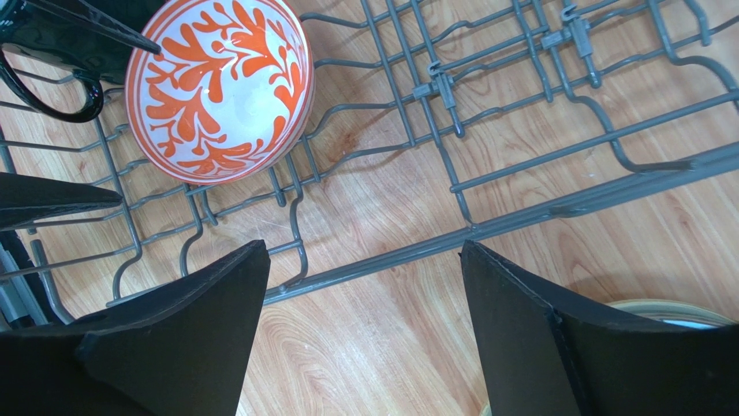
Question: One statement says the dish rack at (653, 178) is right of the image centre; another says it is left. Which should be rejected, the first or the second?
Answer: the second

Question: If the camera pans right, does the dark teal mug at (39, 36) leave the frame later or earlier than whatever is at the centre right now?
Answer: earlier

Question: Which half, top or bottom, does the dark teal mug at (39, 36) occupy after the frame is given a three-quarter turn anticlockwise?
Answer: top

